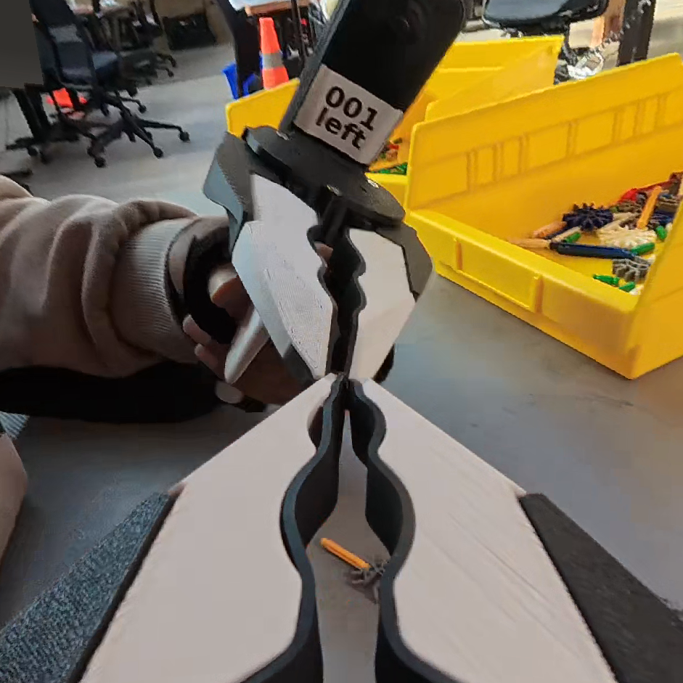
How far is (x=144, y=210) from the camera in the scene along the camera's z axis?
34.4cm

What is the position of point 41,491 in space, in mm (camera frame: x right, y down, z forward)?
(-158, 83, 301)

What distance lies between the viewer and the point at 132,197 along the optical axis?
3405 mm

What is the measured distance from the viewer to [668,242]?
26.0 centimetres

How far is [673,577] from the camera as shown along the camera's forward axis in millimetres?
205

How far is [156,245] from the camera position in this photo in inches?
12.62

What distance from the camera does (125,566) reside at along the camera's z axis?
0.257 feet

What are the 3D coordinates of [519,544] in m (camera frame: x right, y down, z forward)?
(0.026, 0.031, 0.082)

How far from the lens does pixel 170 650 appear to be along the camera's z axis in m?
0.065

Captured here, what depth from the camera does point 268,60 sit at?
2.653 m

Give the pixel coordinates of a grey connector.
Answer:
(366,575)
